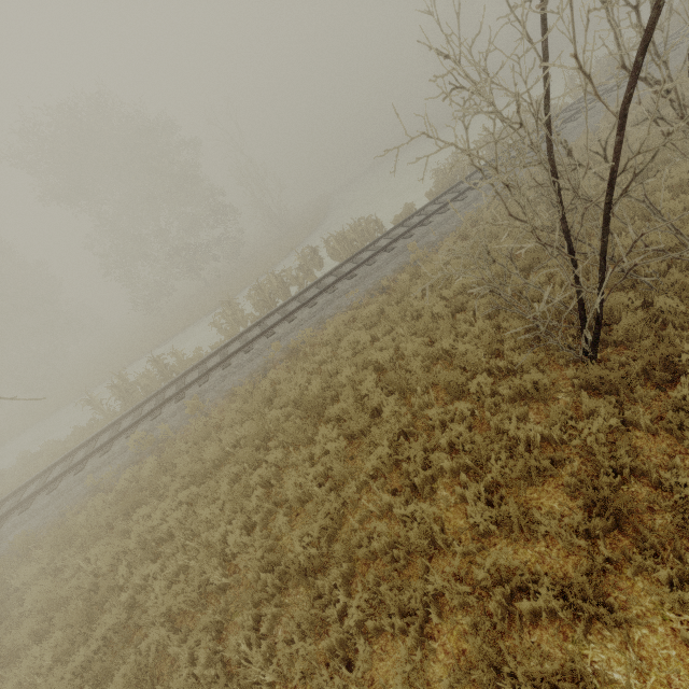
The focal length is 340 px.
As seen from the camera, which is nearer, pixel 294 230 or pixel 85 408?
pixel 85 408

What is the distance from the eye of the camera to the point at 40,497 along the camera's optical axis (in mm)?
11680

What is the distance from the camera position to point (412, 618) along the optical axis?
4.07 m

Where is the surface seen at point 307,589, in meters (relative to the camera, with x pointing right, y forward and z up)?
(-0.57, 5.27, -3.75)

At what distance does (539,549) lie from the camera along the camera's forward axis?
13.8 ft

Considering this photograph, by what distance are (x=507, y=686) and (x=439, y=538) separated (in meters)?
1.53

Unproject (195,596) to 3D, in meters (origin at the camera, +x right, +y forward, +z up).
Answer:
(-2.41, 5.58, -4.09)

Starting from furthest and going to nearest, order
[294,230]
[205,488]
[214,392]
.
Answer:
[294,230], [214,392], [205,488]

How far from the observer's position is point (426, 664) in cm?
372

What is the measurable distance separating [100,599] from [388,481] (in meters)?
6.16

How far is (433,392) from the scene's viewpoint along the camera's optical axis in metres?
6.75

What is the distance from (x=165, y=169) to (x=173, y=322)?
1165 cm

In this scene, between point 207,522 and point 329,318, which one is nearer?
point 207,522

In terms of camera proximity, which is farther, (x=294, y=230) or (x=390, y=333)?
(x=294, y=230)

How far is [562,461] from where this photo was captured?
4.75 metres

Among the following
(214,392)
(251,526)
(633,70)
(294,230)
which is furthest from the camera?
(294,230)

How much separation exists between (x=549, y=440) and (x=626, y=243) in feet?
17.2

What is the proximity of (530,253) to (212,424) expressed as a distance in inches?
394

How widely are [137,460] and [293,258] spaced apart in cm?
1965

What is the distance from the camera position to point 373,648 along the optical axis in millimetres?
4035

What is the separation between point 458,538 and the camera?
4777 millimetres

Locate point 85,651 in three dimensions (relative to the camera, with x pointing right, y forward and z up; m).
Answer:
(-4.46, 5.93, -5.29)
